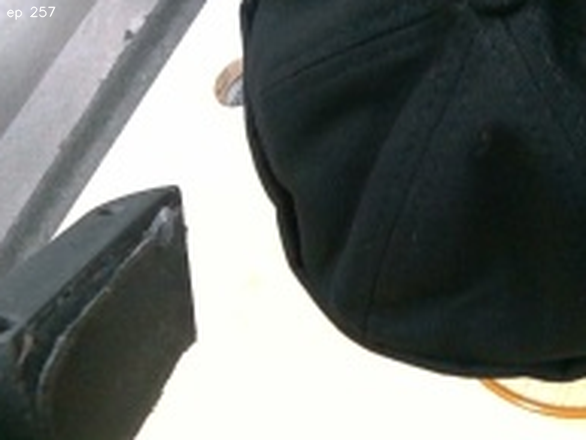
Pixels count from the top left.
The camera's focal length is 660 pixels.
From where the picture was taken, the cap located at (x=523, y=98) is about 5.8 inches away.
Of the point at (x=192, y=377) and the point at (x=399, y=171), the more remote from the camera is the point at (x=192, y=377).
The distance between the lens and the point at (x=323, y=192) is 7.6 inches.
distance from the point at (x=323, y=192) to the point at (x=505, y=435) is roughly 8.5 inches
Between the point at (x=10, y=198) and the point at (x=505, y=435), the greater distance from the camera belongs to the point at (x=10, y=198).
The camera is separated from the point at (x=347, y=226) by 7.6 inches.
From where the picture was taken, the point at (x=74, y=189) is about 61.8 inches away.
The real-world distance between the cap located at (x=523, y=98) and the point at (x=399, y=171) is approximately 1.5 inches.
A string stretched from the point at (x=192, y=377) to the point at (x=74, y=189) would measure 47.6 inches.
